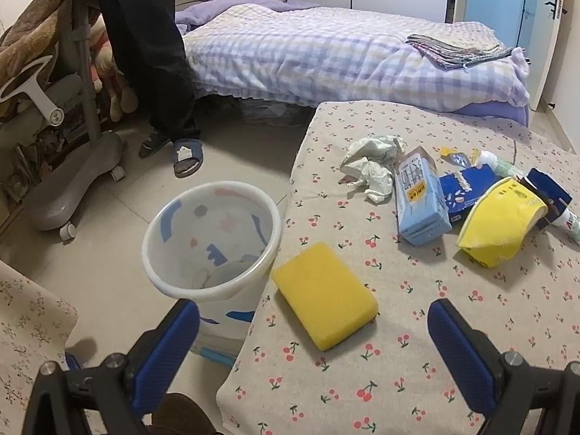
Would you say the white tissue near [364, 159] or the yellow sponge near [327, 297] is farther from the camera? the white tissue
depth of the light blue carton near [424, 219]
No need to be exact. 25 cm
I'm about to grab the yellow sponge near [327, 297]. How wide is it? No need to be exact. 6 cm
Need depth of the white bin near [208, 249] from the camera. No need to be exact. 45 cm
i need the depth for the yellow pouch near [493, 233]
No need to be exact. 24 cm
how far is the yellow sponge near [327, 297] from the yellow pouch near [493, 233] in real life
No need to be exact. 18 cm
